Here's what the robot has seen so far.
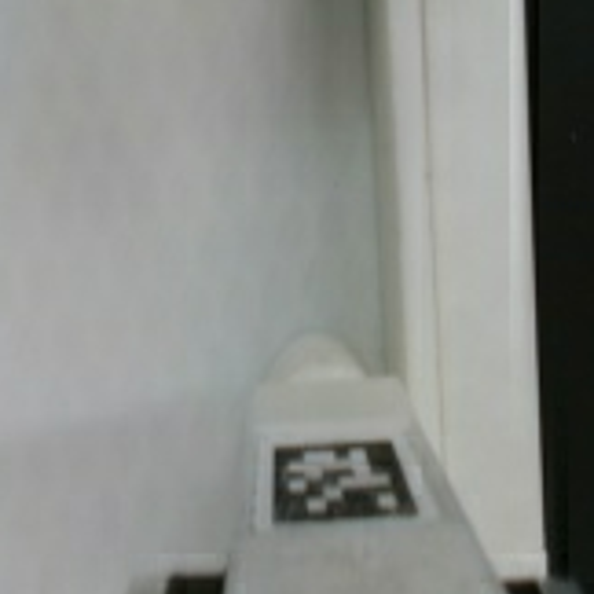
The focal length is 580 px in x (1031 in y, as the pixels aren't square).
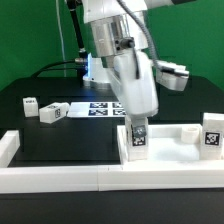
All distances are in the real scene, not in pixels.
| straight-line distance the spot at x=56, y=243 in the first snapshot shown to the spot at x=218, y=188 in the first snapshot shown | 4 cm |
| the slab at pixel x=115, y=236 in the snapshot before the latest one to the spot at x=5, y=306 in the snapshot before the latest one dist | 3 cm |
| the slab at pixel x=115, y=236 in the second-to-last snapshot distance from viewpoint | 14 cm |
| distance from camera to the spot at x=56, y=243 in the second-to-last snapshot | 14 cm |
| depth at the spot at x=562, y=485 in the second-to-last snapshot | 15 cm |
